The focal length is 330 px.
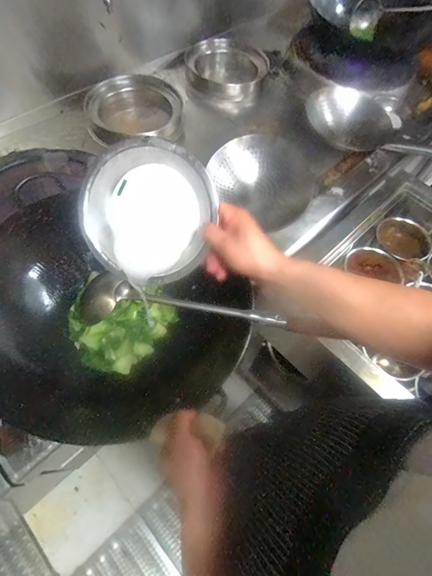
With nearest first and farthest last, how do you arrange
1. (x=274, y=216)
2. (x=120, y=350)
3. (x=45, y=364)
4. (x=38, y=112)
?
(x=45, y=364) → (x=120, y=350) → (x=274, y=216) → (x=38, y=112)

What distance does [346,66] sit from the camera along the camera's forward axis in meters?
1.19

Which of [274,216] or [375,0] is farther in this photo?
[375,0]

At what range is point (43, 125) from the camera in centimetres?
103.4

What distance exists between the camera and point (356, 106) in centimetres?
109.9

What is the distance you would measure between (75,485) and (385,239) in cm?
138.2

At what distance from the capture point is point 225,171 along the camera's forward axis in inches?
35.70

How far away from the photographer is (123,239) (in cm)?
47.4

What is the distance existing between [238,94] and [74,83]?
1.907 ft

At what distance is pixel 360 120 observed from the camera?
1.10 m

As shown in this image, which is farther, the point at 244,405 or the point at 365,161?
the point at 244,405

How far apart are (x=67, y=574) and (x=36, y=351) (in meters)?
0.98

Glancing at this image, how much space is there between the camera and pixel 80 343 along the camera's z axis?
0.62m

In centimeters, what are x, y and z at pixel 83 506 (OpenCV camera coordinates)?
(-47.9, 79.0, 117.3)

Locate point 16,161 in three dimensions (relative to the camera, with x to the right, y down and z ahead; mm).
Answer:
(-490, -309, 796)

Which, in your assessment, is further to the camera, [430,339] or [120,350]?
[120,350]

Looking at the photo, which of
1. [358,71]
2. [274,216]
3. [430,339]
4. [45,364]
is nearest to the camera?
[430,339]

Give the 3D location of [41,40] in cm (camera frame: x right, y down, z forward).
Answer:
(-54.8, -77.8, 102.2)

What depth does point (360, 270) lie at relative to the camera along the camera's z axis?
0.98m

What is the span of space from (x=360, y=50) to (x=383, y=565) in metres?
1.42

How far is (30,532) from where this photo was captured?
108.7 centimetres

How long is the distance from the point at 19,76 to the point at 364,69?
3.924ft

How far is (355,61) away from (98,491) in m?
1.81
